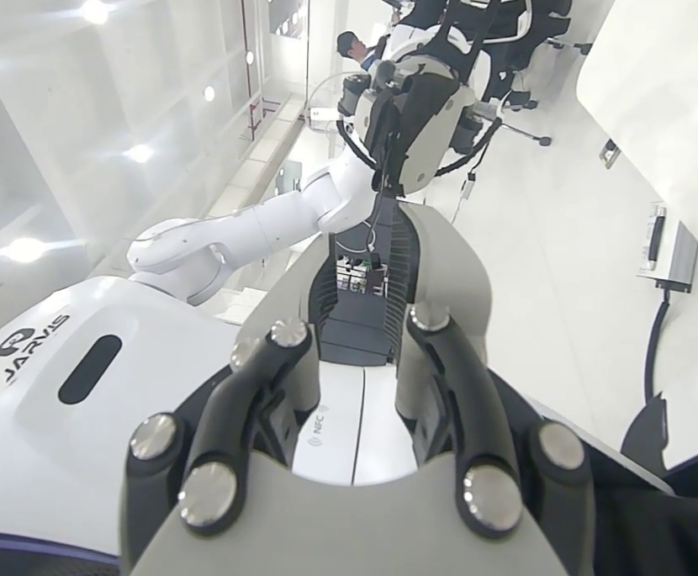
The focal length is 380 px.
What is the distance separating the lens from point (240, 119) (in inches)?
255.34

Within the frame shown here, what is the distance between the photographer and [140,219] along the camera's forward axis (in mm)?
5236

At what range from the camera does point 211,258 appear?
0.568 meters

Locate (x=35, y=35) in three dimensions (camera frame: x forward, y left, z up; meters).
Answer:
(3.435, 3.121, 2.527)

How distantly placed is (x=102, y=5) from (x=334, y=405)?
547.0 centimetres

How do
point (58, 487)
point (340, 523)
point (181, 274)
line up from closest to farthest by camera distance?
point (340, 523)
point (58, 487)
point (181, 274)

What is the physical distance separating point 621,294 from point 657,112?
4.053 ft

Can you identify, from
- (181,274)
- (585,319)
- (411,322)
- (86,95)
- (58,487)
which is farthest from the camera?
(86,95)

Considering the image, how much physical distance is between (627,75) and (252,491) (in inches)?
23.48

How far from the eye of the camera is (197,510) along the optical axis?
62 mm

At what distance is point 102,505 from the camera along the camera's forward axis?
13.42 inches

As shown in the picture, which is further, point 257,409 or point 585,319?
point 585,319

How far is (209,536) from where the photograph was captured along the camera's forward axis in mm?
62

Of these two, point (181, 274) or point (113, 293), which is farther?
point (181, 274)

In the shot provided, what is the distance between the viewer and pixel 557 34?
210.4 centimetres

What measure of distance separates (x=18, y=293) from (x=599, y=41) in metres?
5.418

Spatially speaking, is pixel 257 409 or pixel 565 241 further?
pixel 565 241

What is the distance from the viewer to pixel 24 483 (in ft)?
1.087

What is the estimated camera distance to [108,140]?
443.8 centimetres

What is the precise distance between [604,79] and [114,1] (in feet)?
18.090

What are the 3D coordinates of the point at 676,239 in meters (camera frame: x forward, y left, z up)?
(1.061, -0.954, 0.150)

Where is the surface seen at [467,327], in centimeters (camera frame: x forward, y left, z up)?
(9.7, -3.0, -0.9)

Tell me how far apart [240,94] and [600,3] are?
613.2cm
